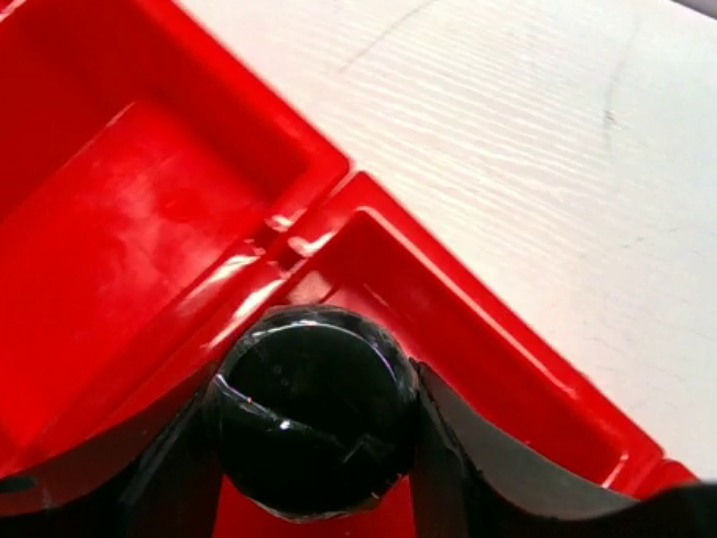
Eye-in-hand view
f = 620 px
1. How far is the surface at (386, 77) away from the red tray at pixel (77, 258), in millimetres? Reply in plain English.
That's roughly 151 millimetres.
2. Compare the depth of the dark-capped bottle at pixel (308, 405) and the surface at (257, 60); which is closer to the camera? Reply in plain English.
The closer one is the dark-capped bottle at pixel (308, 405).
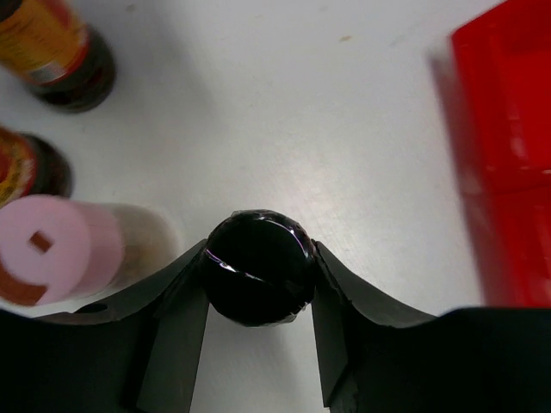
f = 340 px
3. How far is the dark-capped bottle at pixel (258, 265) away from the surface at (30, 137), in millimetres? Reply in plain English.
That's roughly 199 millimetres.
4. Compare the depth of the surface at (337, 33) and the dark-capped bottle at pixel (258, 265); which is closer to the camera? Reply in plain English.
The closer one is the dark-capped bottle at pixel (258, 265).
